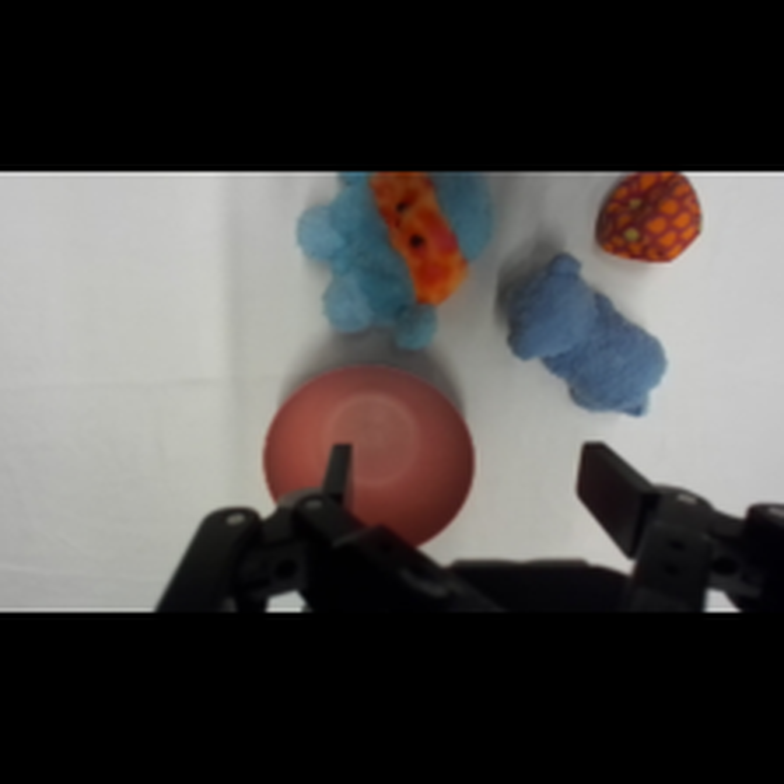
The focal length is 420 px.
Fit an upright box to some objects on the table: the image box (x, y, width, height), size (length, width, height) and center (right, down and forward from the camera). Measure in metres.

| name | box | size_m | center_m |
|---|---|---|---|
| blue plush toy | [298, 172, 192, 178] | [0.134, 0.118, 0.076] | [0.001, -0.103, 0.328] |
| blue plush toy | [508, 256, 160, 160] | [0.156, 0.077, 0.074] | [0.158, -0.039, 0.349] |

